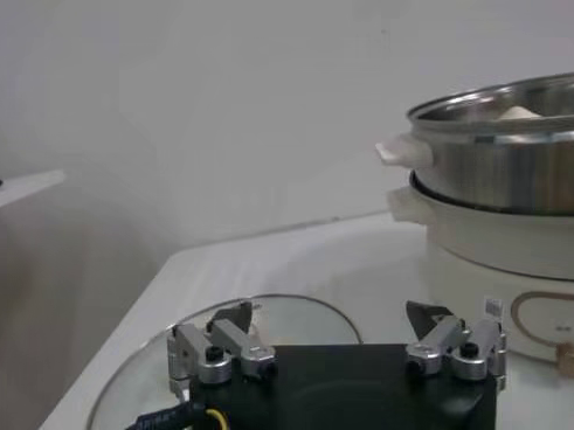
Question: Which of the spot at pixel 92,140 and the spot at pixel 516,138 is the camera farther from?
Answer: the spot at pixel 92,140

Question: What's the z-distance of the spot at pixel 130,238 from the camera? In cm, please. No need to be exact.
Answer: ~79 centimeters

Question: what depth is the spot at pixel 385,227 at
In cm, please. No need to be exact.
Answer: ~68 centimeters

